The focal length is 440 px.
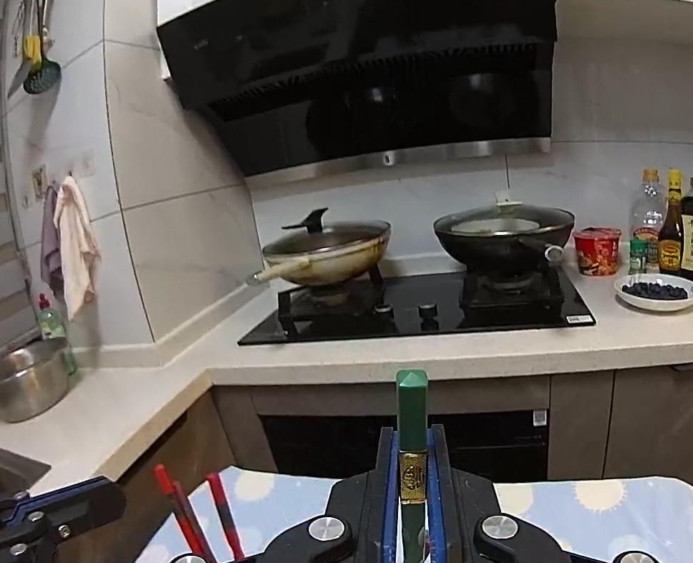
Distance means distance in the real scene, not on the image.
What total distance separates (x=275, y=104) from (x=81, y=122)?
1.664 ft

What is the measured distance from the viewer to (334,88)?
3.475 ft

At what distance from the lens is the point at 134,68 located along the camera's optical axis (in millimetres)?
882

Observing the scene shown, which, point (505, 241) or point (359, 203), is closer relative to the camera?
point (505, 241)

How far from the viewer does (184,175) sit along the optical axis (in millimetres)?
1082

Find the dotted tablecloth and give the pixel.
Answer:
(626, 518)

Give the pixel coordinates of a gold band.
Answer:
(409,482)

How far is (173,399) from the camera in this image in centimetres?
77.2

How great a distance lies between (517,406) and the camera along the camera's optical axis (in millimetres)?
739

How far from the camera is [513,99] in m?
0.994

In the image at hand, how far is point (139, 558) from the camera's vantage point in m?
0.447

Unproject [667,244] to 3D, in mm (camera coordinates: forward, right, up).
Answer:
(894, 787, 116)

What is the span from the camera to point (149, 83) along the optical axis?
36.87 inches

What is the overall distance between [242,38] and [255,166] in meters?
0.453

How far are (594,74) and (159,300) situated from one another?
1279 millimetres

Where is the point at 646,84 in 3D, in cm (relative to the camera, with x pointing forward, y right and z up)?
(96.9, 82.2, 60.4)

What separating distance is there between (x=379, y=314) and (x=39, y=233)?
918 millimetres

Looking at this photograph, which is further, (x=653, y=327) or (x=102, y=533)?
(x=653, y=327)

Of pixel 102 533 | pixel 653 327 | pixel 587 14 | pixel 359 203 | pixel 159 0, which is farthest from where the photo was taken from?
pixel 359 203
